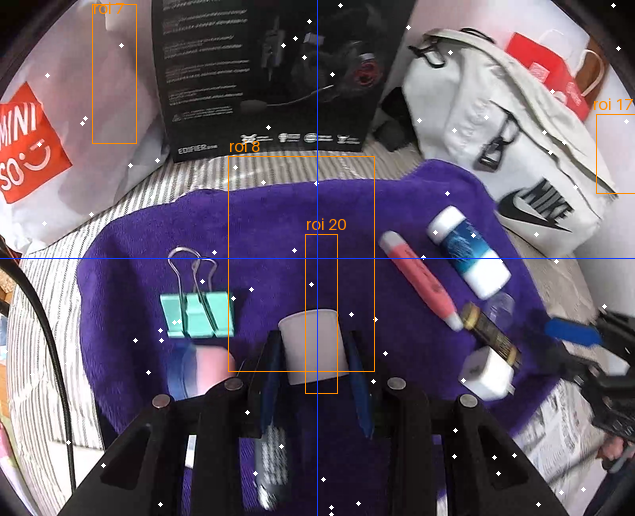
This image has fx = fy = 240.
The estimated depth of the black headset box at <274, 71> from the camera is 14.8 centimeters.
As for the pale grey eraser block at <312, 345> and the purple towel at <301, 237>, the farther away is the purple towel.
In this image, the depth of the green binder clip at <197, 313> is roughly 12.4 centimeters.
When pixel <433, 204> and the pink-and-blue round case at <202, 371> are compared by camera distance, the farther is pixel <433, 204>.
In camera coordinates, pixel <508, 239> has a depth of 18.0 centimeters.
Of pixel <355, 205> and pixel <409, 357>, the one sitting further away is pixel <355, 205>.
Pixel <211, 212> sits 14.3 centimeters from the camera.
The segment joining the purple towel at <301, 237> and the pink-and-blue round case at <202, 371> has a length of 11.0 centimeters.
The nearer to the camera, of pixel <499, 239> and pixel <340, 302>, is pixel <340, 302>.
